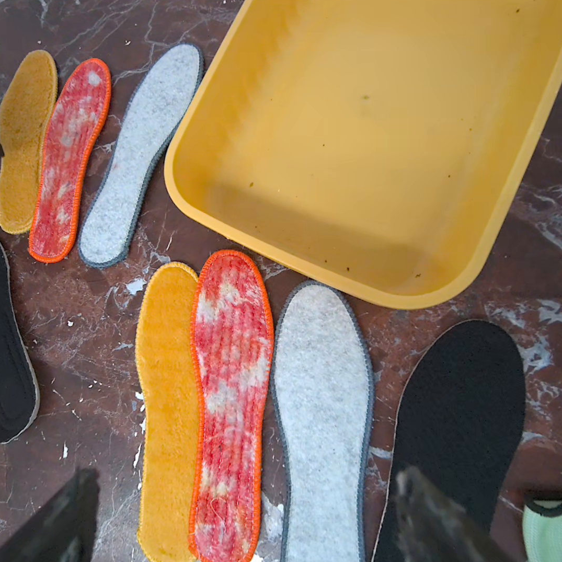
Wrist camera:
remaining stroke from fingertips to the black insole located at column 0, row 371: 217 mm.
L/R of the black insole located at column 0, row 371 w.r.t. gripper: Left.
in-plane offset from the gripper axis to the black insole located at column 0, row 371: Left by 249 mm, then down by 146 mm.
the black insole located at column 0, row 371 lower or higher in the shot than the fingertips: Higher.
